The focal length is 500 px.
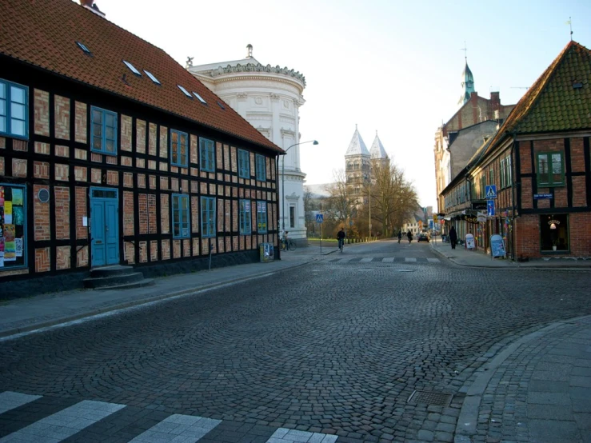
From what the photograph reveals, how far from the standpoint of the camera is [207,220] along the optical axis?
2253 centimetres

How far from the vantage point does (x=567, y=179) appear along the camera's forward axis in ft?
75.0

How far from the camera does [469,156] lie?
200ft

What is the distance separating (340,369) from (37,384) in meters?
3.72

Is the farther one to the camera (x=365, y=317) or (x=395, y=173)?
(x=395, y=173)

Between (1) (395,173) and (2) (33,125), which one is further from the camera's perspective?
(1) (395,173)

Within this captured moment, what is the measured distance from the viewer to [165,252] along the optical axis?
19.4 m

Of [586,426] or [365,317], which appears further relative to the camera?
[365,317]

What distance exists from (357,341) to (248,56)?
4779 centimetres

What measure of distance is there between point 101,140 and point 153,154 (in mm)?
2770

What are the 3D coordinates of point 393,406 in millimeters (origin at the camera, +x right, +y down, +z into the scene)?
(1020, 1920, 5176)

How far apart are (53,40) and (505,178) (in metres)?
21.4

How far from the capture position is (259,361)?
687 centimetres

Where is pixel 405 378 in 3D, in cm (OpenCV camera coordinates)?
(134, 191, 608)

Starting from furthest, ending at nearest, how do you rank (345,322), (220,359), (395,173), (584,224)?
(395,173)
(584,224)
(345,322)
(220,359)

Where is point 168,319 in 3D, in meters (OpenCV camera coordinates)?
(-2.65, 2.04, 10.41)

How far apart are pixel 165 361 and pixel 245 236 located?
19273 millimetres

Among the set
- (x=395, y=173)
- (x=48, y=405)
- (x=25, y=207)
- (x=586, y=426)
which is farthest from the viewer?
(x=395, y=173)

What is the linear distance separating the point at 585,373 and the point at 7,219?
13.1 meters

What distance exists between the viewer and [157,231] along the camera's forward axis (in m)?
19.0

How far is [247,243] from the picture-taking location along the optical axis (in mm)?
26422

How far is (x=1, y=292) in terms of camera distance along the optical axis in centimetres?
1260

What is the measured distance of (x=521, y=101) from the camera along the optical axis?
1120 inches
